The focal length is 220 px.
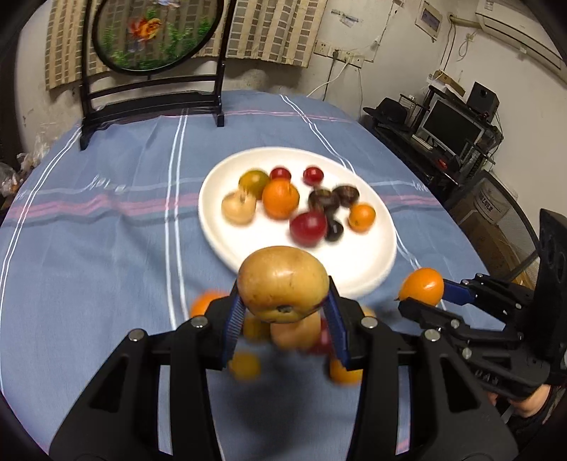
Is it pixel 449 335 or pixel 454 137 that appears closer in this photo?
pixel 449 335

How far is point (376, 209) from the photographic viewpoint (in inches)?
12.01

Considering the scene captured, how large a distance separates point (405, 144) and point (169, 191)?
1.235 metres

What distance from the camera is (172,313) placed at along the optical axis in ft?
0.552

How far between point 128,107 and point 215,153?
28.7 centimetres

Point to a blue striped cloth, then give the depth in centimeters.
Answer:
(106, 249), 18.3 centimeters

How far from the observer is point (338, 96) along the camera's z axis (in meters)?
1.149

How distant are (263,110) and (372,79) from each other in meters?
1.078

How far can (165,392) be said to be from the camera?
4.76 inches

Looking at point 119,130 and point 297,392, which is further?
point 119,130

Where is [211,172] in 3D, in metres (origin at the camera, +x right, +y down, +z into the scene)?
(-0.092, -0.067, 0.264)

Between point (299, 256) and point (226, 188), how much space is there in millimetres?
206

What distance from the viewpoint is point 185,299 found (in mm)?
182

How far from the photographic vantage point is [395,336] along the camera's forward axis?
6.6 centimetres

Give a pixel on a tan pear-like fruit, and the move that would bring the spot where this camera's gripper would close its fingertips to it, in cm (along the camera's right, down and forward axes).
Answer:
[283,283], offset (0.0, -1.1, -4.2)

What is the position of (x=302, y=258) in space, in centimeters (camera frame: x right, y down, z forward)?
(0.9, 1.5, 9.8)

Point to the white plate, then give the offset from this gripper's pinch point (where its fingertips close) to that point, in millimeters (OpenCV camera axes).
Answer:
[376, 263], offset (112, 11, 111)

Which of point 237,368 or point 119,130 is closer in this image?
point 237,368

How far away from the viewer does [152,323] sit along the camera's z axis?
158 millimetres

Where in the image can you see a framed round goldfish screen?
[149,39]

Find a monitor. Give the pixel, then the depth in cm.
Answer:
[449,123], 101.5 cm

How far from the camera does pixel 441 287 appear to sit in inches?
5.29
